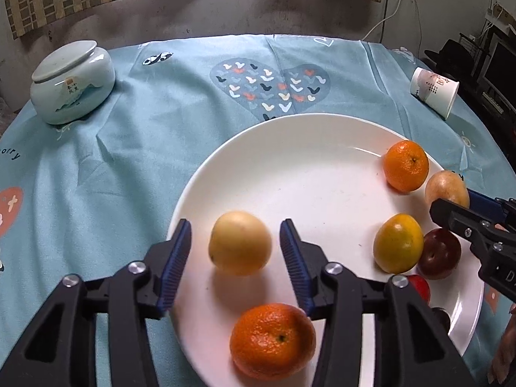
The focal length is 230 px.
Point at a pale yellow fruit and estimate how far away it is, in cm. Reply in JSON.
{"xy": [240, 243], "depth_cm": 11.4}
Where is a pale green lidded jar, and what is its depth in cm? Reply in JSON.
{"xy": [71, 87], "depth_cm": 22.3}
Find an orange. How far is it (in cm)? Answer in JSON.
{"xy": [272, 340], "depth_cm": 8.3}
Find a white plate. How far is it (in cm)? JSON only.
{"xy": [272, 128], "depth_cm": 19.8}
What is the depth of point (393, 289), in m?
0.06
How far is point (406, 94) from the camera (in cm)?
30.2
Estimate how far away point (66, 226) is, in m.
0.16
